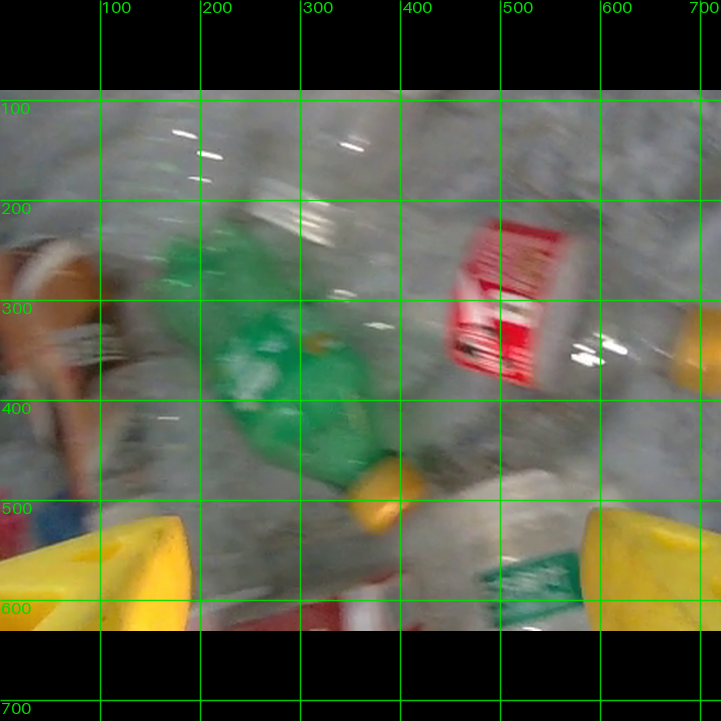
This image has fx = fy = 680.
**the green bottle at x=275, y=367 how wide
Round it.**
about 0.05 metres

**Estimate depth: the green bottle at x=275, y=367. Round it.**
about 0.27 metres

